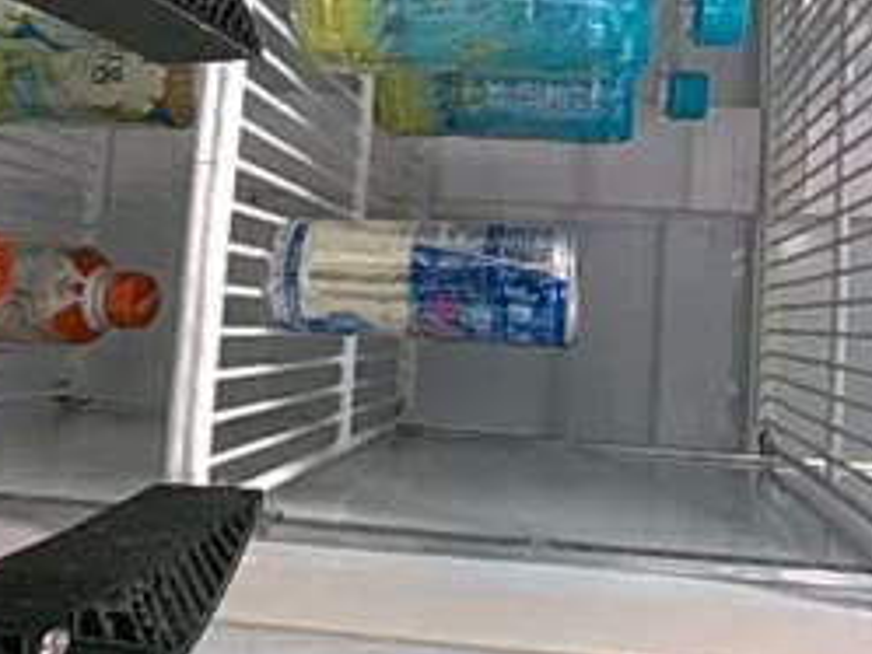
Please work out how wide the can at (x=432, y=281) is.
A: 26.1 centimetres
B: 5.1 centimetres
C: 15.1 centimetres
D: 8.7 centimetres
=> B
The can at (x=432, y=281) — how long is it?
A: 13.2 centimetres
B: 6.4 centimetres
=> A
camera to the can at (x=432, y=281) distance pls
A: 19.1 centimetres
B: 32.4 centimetres
C: 11.3 centimetres
D: 6.7 centimetres
=> B
